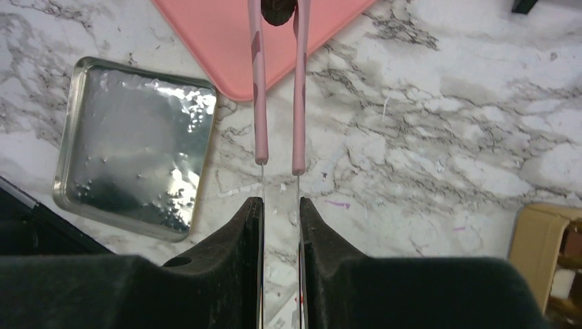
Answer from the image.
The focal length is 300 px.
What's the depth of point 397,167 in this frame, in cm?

30.3 centimetres

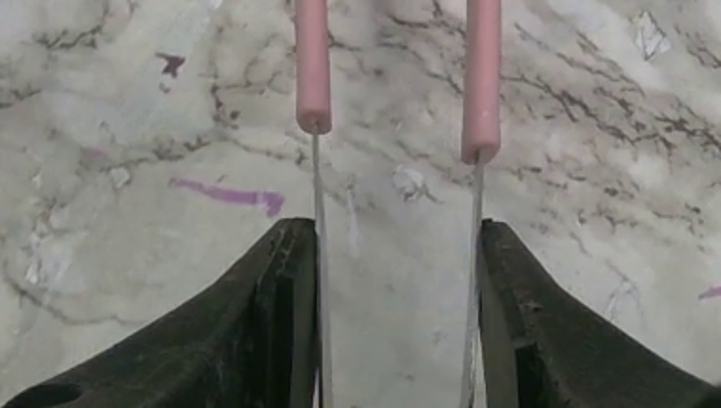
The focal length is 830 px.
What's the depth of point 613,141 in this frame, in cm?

19.6 centimetres

